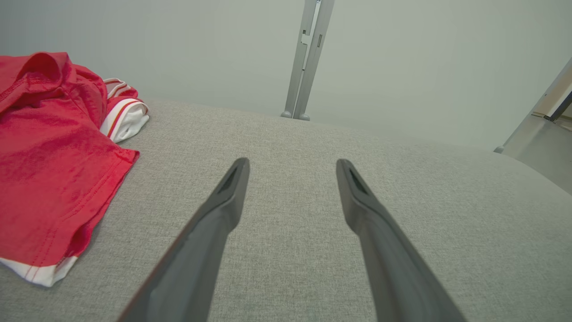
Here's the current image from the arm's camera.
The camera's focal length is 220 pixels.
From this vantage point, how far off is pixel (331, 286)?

18.6 cm

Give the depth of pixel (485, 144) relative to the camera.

94.6 cm

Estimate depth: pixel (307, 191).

26.7 cm

